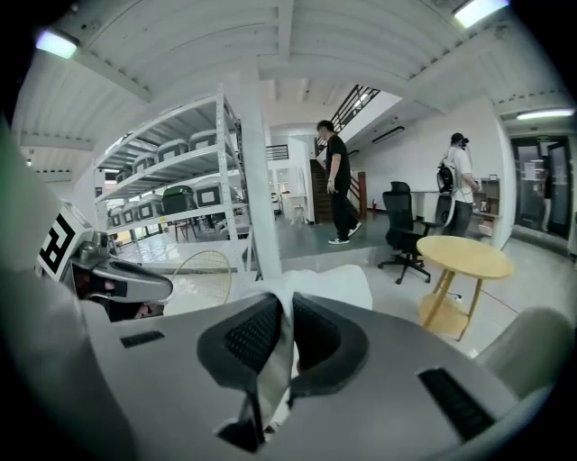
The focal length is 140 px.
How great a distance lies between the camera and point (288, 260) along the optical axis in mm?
1664

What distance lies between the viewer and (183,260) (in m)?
1.013

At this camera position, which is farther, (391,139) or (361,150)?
(361,150)

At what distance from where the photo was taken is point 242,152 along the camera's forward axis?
125.3 cm

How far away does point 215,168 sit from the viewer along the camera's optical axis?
1.304 metres

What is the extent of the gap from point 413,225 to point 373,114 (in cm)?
254.3

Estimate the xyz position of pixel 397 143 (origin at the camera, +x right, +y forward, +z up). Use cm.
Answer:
(301.0, 283.4, 241.4)

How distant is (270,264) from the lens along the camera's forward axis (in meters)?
1.478

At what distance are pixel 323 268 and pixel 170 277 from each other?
6.942 ft

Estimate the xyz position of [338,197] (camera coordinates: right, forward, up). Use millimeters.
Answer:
(670, 1777, 438)

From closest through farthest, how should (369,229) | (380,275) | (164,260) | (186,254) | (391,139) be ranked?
1. (164,260)
2. (186,254)
3. (380,275)
4. (369,229)
5. (391,139)

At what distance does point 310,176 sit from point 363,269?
96.43 inches

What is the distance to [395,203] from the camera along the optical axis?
1.442 metres

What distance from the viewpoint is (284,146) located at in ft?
22.185

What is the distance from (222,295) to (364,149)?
585.8 centimetres

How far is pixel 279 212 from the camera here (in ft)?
20.915

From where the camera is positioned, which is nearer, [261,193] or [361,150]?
[261,193]

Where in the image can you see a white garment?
[328, 284]
